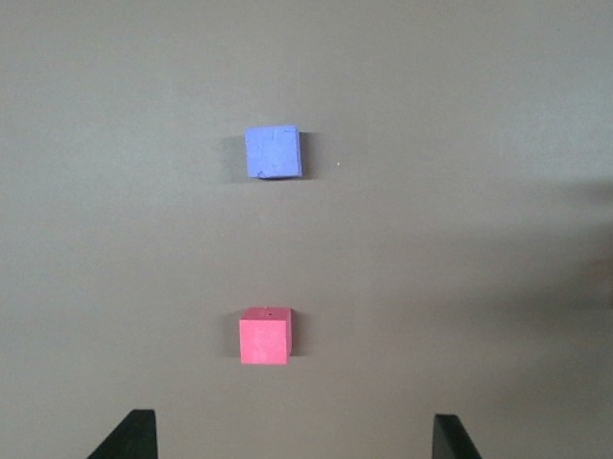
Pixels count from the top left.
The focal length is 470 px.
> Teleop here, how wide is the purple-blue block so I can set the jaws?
Maybe 2.6 in.
